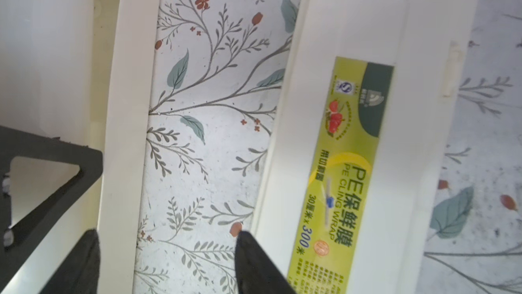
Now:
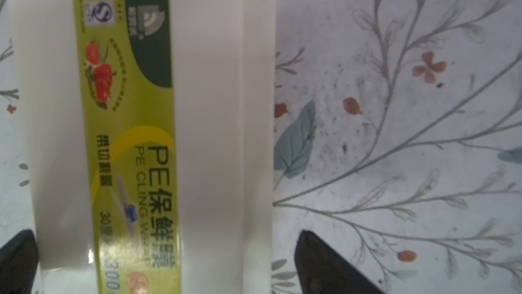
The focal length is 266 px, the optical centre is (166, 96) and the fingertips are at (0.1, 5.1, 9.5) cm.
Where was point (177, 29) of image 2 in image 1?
[390, 107]
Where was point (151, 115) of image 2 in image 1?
[360, 149]
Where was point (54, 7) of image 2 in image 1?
[319, 78]
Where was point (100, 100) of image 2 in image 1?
[330, 131]
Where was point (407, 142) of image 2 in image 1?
out of view
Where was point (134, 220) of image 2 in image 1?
[330, 207]
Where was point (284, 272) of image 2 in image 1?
out of view
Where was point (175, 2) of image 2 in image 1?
[392, 93]
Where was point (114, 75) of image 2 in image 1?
[342, 120]
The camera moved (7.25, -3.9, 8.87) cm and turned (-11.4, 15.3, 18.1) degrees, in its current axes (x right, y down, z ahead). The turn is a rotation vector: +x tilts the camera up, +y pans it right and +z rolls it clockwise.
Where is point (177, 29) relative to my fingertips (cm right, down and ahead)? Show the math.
Same point in image 1: (390, 107)
Lens distortion: small
With the camera's turn undone = (390, 107) rotated by (11.4, -15.3, -18.1) degrees = (281, 5)
Shift in x = 281 − 177 = 104 px
Pixels from centre = 281 − 166 = 115 px
Depth = (focal length × move right − pixels from centre × move ahead) / shift = (266 × 7.25 − 115 × 8.87) / 104 = (1928.5 − 1020.05) / 104 = 908.45 / 104 = 8.7 cm
Right of the camera = (x − centre x) × depth / focal length = (177 − 166) × 8.7 / 266 = 0.4 cm
Down from the camera = (y − centre y) × depth / focal length = (29 − 96) × 8.7 / 266 = -2.2 cm
Offset = (right, down, depth) − fingertips = (0.4, -2.2, 8.7) − (0.1, 5.1, 9.5) = (0.3, -7.3, -0.8) cm
Between the fingers? no
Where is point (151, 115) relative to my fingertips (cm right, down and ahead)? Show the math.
Same point in image 1: (360, 149)
Lens distortion: small
With the camera's turn undone = (360, 149) rotated by (11.4, -15.3, -18.1) degrees = (266, 49)
Shift in x = 266 − 151 = 115 px
Pixels from centre = 266 − 166 = 100 px
Depth = (focal length × move right − pixels from centre × move ahead) / shift = (266 × 7.25 − 100 × 8.87) / 115 = (1928.5 − 887) / 115 = 1041.5 / 115 = 9.1 cm
Right of the camera = (x − centre x) × depth / focal length = (151 − 166) × 9.1 / 266 = -0.5 cm
Down from the camera = (y − centre y) × depth / focal length = (115 − 96) × 9.1 / 266 = 0.7 cm
Offset = (right, down, depth) − fingertips = (-0.5, 0.7, 9.1) − (0.1, 5.1, 9.5) = (-0.6, -4.4, -0.4) cm
Between the fingers? no
